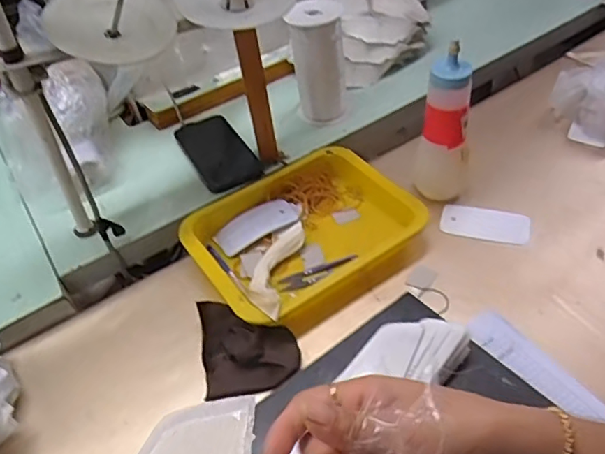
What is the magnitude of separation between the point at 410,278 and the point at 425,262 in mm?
27

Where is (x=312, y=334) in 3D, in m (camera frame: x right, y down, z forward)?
(0.011, 0.115, 0.573)

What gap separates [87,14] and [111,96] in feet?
0.812

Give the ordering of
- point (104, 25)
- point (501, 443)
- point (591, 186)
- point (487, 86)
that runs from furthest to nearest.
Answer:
point (487, 86), point (591, 186), point (104, 25), point (501, 443)

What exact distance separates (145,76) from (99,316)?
387 millimetres

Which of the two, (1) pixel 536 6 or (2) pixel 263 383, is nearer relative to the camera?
(2) pixel 263 383

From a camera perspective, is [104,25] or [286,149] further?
[286,149]

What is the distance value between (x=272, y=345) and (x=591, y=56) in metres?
0.716

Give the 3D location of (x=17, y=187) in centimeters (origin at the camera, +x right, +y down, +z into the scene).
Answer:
(-39.3, -5.4, 74.6)

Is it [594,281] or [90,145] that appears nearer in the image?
[594,281]

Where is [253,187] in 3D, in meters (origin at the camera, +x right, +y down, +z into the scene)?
(-0.063, -0.051, 0.698)

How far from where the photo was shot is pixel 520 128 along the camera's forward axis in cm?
78.4

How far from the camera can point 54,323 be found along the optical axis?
60.7cm

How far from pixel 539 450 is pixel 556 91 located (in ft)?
2.065

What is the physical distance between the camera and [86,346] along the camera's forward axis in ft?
1.957

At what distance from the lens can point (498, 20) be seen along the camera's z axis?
1145 mm

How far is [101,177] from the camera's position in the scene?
28.30 inches

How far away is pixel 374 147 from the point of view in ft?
2.593

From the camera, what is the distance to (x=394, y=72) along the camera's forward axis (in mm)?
861

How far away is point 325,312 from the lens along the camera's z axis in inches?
23.56

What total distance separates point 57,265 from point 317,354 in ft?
1.074

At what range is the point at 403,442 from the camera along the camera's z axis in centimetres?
27.7

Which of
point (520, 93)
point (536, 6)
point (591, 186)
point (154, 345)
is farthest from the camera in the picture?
point (536, 6)
